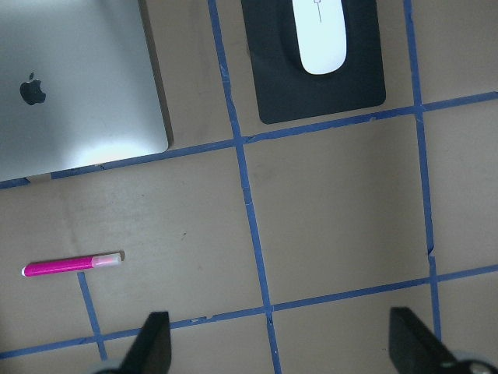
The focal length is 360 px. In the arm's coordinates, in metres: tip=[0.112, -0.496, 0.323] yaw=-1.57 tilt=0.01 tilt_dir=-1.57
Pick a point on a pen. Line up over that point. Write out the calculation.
Pen: at (71, 265)
Where the gripper would land: (256, 202)
Offset right in the picture ~ -0.253 m
Offset up in the picture ~ -0.079 m
Picture right, in the arm's axes = (cos(yaw), sin(yaw)) = (cos(-1.57), sin(-1.57)) = (0.001, -1.000)
Picture up, in the arm's axes = (-sin(yaw), cos(yaw)) = (1.000, 0.001)
Move = offset right * picture right + offset up * picture up = -0.253 * (0.001, -1.000) + (-0.079) * (1.000, 0.001) = (-0.079, 0.253) m
New position = tip + move = (0.112, -0.496) + (-0.079, 0.253) = (0.033, -0.243) m
Distance to move = sqrt((-0.079)**2 + 0.253**2) = 0.265 m
Lined up to begin with (within 0.02 m)? 0.265 >= 0.02, so no
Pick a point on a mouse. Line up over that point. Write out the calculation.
Mouse: at (320, 38)
Where the gripper would land: (256, 202)
Offset right in the picture ~ 0.082 m
Offset up in the picture ~ 0.206 m
Picture right, in the arm's axes = (cos(yaw), sin(yaw)) = (cos(-1.57), sin(-1.57)) = (0.001, -1.000)
Picture up, in the arm's axes = (-sin(yaw), cos(yaw)) = (1.000, 0.001)
Move = offset right * picture right + offset up * picture up = 0.082 * (0.001, -1.000) + 0.206 * (1.000, 0.001) = (0.206, -0.082) m
New position = tip + move = (0.112, -0.496) + (0.206, -0.082) = (0.318, -0.578) m
Distance to move = sqrt(0.206**2 + (-0.082)**2) = 0.222 m
Lined up to begin with (within 0.02 m)? 0.222 >= 0.02, so no
